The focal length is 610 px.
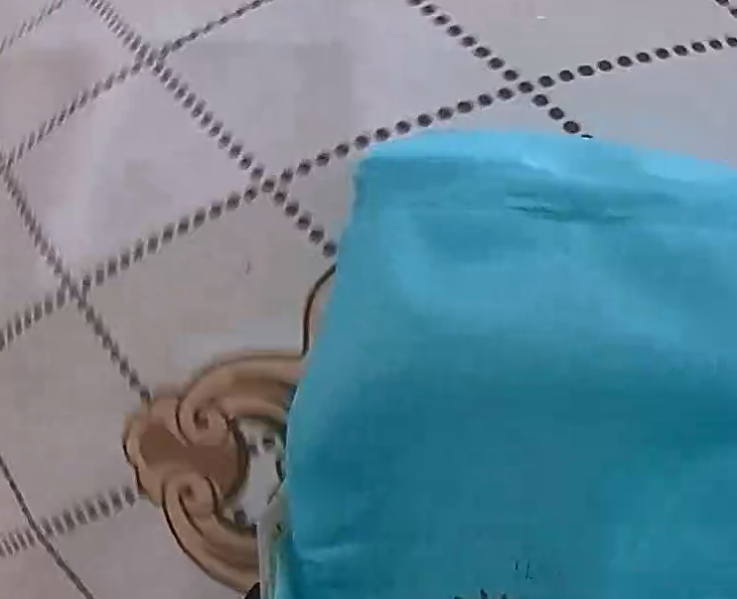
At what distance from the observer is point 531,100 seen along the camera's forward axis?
0.129 m

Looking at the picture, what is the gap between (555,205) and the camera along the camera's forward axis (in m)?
0.088

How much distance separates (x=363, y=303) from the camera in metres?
0.096

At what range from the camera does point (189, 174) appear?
0.493 feet

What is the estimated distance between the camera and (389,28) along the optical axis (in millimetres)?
142

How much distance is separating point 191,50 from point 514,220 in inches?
4.58

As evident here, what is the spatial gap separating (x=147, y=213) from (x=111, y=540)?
0.275ft

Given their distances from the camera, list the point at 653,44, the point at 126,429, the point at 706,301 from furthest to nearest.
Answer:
1. the point at 126,429
2. the point at 653,44
3. the point at 706,301

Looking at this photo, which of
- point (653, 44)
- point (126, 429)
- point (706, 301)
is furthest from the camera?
point (126, 429)

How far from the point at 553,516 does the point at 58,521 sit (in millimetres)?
138

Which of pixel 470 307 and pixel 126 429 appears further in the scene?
pixel 126 429

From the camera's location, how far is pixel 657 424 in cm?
7.5

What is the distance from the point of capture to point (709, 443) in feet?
0.235

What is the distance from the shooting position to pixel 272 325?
0.137m

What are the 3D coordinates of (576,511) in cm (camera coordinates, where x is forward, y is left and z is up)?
(7.8, -2.9, -3.0)

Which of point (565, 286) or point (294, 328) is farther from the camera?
point (294, 328)

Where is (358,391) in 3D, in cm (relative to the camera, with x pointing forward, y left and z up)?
(9.3, 0.2, -1.4)

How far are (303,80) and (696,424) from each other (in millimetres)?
119

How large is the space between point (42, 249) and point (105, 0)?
8.5cm

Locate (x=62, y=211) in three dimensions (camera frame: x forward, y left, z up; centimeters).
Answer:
(16.2, 9.0, 2.9)

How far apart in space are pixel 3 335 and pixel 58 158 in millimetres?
54

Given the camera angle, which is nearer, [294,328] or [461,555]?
[461,555]

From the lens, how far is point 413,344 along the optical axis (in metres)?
0.090
